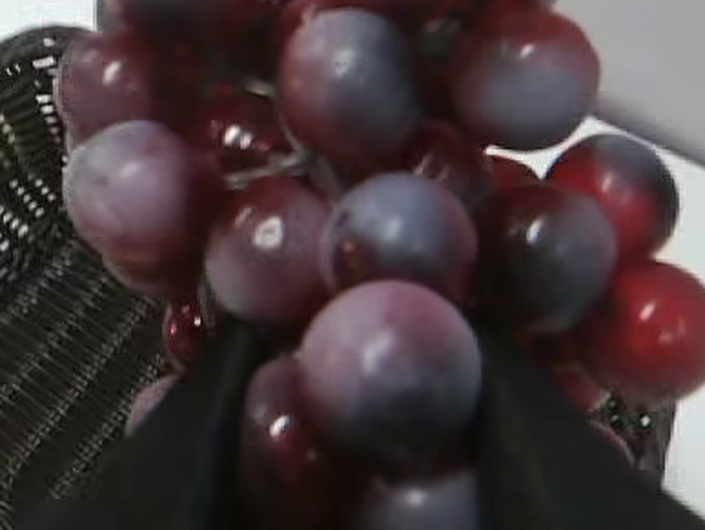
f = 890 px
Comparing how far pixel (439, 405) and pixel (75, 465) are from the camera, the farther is pixel (75, 465).
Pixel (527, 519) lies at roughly 7.7cm from the camera.
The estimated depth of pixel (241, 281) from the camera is 10.2cm.
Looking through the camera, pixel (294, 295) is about 10.1cm away.
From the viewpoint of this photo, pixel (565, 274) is 10.3cm away.
